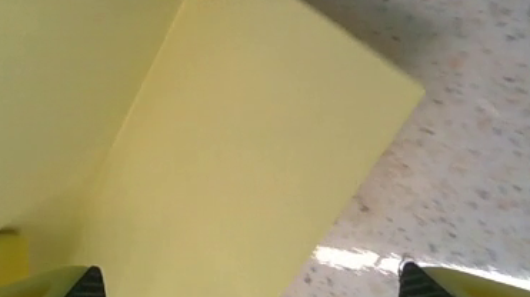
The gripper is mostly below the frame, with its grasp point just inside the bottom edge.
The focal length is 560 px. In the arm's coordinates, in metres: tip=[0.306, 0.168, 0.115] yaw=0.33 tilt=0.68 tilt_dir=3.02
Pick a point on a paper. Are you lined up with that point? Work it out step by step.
Paper: pixel (172, 110)
Where the gripper would land, going straight down: (450, 144)
Offset right in the picture ≈ -0.092 m
Offset up in the picture ≈ 0.005 m
Picture right, in the arm's axes = (cos(yaw), sin(yaw)) = (cos(0.33), sin(0.33)) = (0.946, 0.324)
Picture up, in the arm's axes = (-sin(yaw), cos(yaw)) = (-0.324, 0.946)
Move = offset right × picture right + offset up × picture up = -0.092 × (0.946, 0.324) + 0.005 × (-0.324, 0.946) = (-0.089, -0.025) m
Goal = tip + move = (0.306, 0.168) + (-0.089, -0.025) = (0.217, 0.143) m
Distance to move = √((-0.089)² + (-0.025)²) = 0.092 m
Lined up (within 0.02 m)? 0.092 ≥ 0.02, so no
